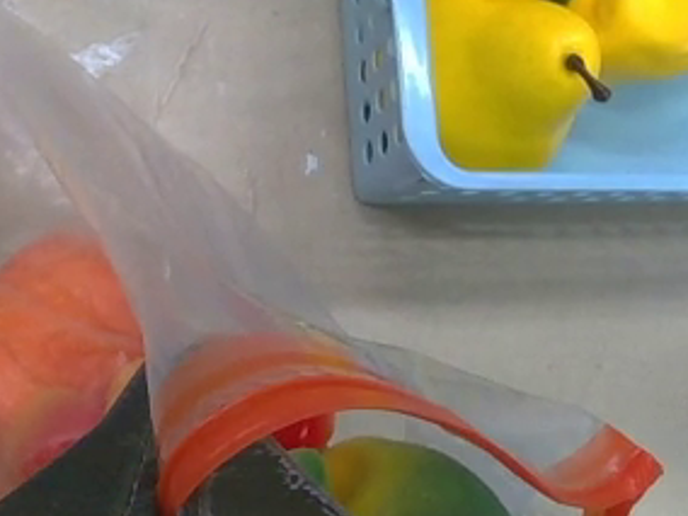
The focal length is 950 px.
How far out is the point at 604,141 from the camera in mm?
391

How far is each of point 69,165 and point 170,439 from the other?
0.811ft

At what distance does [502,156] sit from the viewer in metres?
0.318

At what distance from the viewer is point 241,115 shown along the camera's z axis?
34.0 cm

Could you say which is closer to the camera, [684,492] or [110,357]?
[110,357]

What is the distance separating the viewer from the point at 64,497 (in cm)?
8.5

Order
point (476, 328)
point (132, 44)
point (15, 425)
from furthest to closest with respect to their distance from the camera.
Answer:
point (476, 328) → point (132, 44) → point (15, 425)

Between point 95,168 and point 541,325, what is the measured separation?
0.589ft

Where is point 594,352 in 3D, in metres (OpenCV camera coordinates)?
(0.096, 0.036, 0.381)

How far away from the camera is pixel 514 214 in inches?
14.78

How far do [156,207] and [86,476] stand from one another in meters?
0.252

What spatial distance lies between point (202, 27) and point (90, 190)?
72 mm

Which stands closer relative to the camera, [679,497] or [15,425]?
[15,425]

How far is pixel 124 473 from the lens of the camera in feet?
0.300

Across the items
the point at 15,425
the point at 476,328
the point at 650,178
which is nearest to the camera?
the point at 15,425

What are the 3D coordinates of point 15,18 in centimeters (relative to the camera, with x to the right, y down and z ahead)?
(-11.4, -8.4, 31.5)

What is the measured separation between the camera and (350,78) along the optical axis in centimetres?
34.6

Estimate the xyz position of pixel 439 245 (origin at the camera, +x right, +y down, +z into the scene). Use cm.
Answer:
(3.5, -0.5, 36.3)

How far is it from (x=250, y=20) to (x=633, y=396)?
0.208 m

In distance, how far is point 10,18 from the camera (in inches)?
12.36

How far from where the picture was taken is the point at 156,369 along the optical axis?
12.9 cm

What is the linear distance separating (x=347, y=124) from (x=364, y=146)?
0.024 metres

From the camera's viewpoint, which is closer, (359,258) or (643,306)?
(359,258)
